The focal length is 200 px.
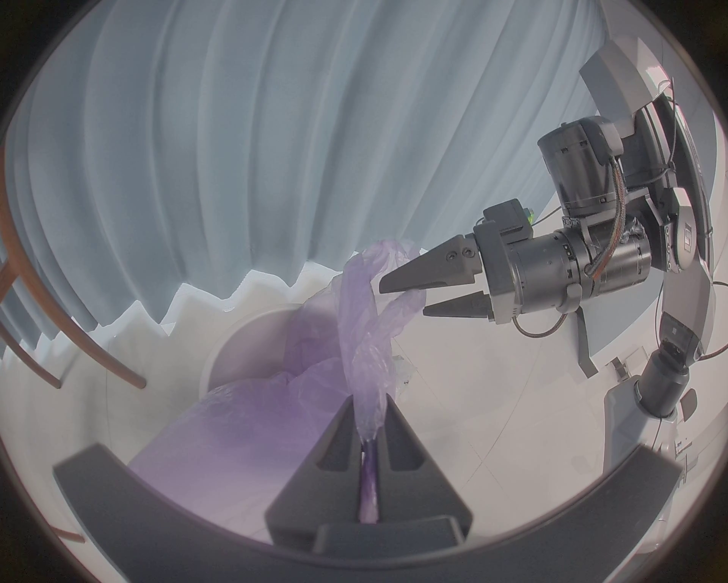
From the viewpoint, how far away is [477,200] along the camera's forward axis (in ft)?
2.609

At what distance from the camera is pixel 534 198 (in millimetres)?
1093

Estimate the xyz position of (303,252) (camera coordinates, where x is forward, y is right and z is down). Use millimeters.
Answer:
(536, -170, -112)

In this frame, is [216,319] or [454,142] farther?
[454,142]

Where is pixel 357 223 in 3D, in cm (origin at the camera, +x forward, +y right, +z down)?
(52.9, -1.7, -19.1)

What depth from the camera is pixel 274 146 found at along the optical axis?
307 mm

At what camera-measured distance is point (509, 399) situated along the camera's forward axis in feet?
1.710

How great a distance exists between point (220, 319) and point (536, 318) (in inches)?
59.65

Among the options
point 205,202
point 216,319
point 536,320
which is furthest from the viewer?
point 536,320

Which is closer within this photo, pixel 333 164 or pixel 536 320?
pixel 333 164

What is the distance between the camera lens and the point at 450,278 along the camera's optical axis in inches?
4.72

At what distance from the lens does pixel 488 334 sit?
71.1 cm

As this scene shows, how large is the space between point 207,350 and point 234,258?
0.775 ft

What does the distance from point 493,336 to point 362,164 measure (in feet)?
2.573

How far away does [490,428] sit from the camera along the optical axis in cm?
43.5

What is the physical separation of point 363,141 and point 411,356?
571 mm

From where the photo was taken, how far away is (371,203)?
0.599m

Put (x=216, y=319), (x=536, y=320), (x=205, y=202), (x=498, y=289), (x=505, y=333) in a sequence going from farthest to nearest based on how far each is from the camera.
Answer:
(x=536, y=320) → (x=505, y=333) → (x=216, y=319) → (x=205, y=202) → (x=498, y=289)

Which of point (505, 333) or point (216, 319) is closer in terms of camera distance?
point (216, 319)

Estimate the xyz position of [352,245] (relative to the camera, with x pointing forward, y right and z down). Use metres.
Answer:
(0.616, -0.034, -0.150)

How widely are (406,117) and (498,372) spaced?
85.8 centimetres

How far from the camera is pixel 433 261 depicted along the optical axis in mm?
125

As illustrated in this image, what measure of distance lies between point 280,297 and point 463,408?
618 mm
